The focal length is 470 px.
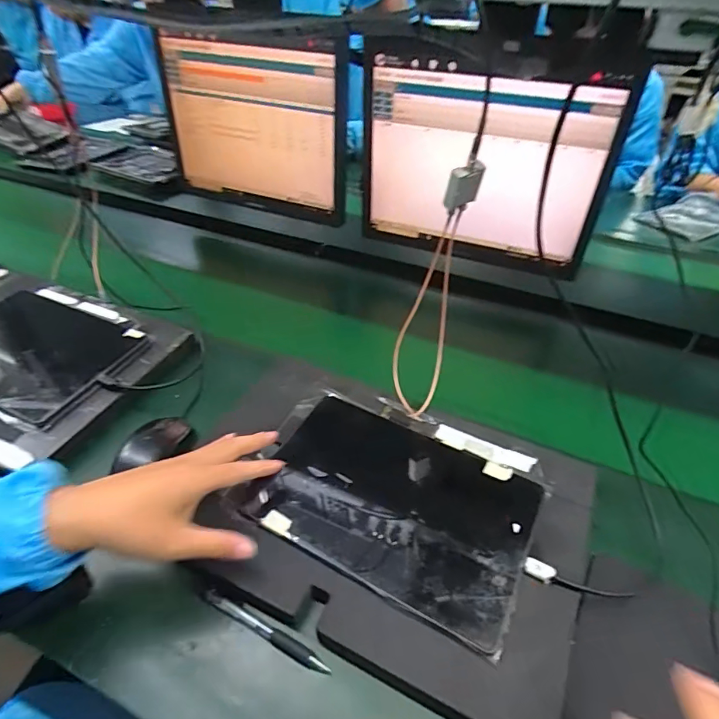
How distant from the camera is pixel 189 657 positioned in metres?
0.376

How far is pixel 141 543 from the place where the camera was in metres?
0.352

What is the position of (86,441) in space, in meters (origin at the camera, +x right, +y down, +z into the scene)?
(-0.302, 0.090, 0.520)

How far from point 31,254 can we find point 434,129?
30.67 inches

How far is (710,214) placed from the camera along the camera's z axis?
100.9 cm

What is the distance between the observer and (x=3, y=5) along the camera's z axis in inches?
59.97

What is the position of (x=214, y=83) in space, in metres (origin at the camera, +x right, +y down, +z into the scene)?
(-0.233, -0.443, 0.753)

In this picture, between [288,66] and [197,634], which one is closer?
[197,634]

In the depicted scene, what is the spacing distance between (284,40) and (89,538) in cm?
63.2

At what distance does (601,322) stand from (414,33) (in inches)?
21.32

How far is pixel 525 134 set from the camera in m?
0.630

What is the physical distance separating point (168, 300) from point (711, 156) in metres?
1.232

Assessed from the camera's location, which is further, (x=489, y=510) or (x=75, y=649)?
(x=489, y=510)

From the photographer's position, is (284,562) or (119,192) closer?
(284,562)

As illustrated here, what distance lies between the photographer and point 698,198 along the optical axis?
1.001 m

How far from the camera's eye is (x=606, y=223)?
1238 mm

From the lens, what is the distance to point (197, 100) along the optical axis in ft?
2.599

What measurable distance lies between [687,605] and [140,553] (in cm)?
43.1

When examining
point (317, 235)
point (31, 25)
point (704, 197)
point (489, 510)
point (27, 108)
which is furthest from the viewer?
point (31, 25)

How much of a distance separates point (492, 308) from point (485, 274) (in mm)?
66

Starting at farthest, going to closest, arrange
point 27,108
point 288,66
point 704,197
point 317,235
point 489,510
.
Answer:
point 27,108, point 704,197, point 317,235, point 489,510, point 288,66

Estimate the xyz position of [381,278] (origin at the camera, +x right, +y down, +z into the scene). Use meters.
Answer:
(0.040, -0.146, 0.851)

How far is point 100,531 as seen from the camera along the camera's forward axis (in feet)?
1.128
